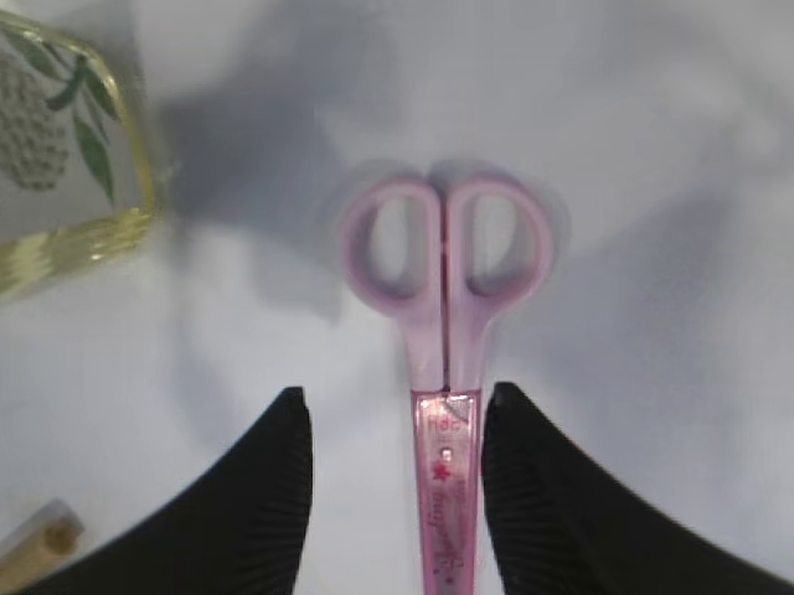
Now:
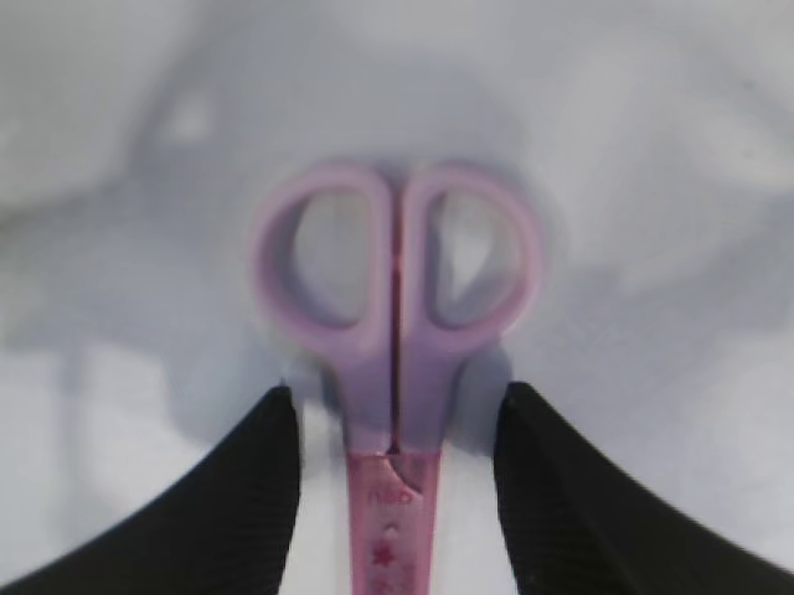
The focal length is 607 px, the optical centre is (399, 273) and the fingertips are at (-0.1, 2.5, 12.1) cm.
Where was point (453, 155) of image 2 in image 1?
[489, 163]
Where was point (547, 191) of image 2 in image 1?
[556, 194]
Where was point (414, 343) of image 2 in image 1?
[459, 307]
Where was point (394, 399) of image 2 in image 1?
[445, 349]
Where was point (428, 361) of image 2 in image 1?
[469, 320]
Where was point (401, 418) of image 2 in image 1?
[451, 363]
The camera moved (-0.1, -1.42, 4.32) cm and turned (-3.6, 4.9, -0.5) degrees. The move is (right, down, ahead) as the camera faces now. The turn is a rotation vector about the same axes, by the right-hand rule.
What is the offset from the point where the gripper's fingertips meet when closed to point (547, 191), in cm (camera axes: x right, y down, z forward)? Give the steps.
Same point in image 1: (556, 194)
Lens distortion: small
With the camera's turn undone = (556, 194) rotated by (3.6, -4.9, 0.5) degrees = (504, 158)
Shift in x = 504 − 547 = -43 px
Pixels from centre = 504 − 399 = 105 px
Depth = (focal length × move right − pixels from centre × move ahead) ÷ shift = (607 × (-0.1) − 105 × 4.32) ÷ (-43) = (-60.7 − 453.6) ÷ (-43) = -514.3 ÷ (-43) = 12.0 cm
Right of the camera = (x − centre x) × depth ÷ focal length = (547 − 399) × 12.0 ÷ 607 = 2.9 cm
Down from the camera = (y − centre y) × depth ÷ focal length = (191 − 273) × 12.0 ÷ 607 = -1.6 cm
From the fingertips = (right, down, depth) − fingertips = (2.9, -1.6, 12.0) − (-0.1, 2.5, 12.1) = (3.0, -4.1, -0.1) cm
If I closed now, would that point be between the fingertips? no
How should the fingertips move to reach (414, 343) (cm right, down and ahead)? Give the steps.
Same point in image 1: (459, 307)
Lens distortion: small
With the camera's turn undone = (459, 307) rotated by (3.6, -4.9, 0.5) degrees = (407, 269)
Shift in y = 269 − 343 = -74 px
Pixels from centre = 269 − 273 = -4 px
Depth = (focal length × move down − pixels from centre × move ahead) ÷ shift = (607 × (-1.42) − (-4) × 4.32) ÷ (-74) = (-861.94 − (-17.28)) ÷ (-74) = -844.66 ÷ (-74) = 11.4 cm
Right of the camera = (x − centre x) × depth ÷ focal length = (414 − 399) × 11.4 ÷ 607 = 0.3 cm
Down from the camera = (y − centre y) × depth ÷ focal length = (343 − 273) × 11.4 ÷ 607 = 1.3 cm
From the fingertips = (right, down, depth) − fingertips = (0.3, 1.3, 11.4) − (-0.1, 2.5, 12.1) = (0.4, -1.2, -0.7) cm
If I closed now, would that point be between the fingertips? maybe
